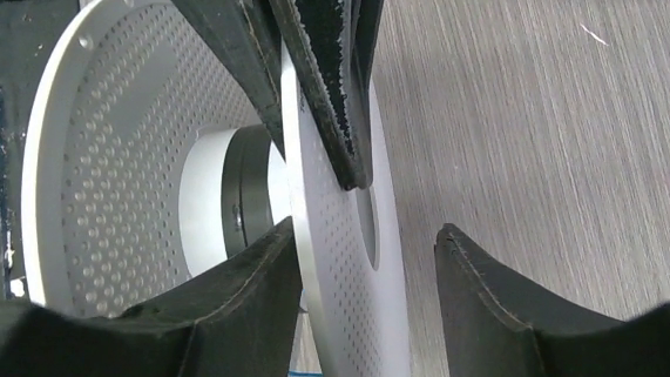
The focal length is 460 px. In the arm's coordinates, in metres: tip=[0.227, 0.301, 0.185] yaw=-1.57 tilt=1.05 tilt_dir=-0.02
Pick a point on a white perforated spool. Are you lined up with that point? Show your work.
White perforated spool: at (356, 298)
Spot straight below the gripper: (368, 231)
Error right in the picture ~ -0.004 m
Error up in the picture ~ -0.020 m
Picture right, in the arm's axes = (cos(yaw), sin(yaw)) = (cos(-1.57), sin(-1.57)) = (0.001, -1.000)
Picture up, in the arm's axes = (-sin(yaw), cos(yaw)) = (1.000, 0.001)
Move = error right * picture right + error up * picture up = -0.004 * (0.001, -1.000) + (-0.020) * (1.000, 0.001) = (-0.020, 0.004) m
Goal = tip + move = (0.227, 0.301) + (-0.020, 0.004) = (0.207, 0.305) m
Length of the move = sqrt((-0.020)**2 + 0.004**2) = 0.02040 m
Lined up (within 0.02 m)? 0.02040 >= 0.02, so no
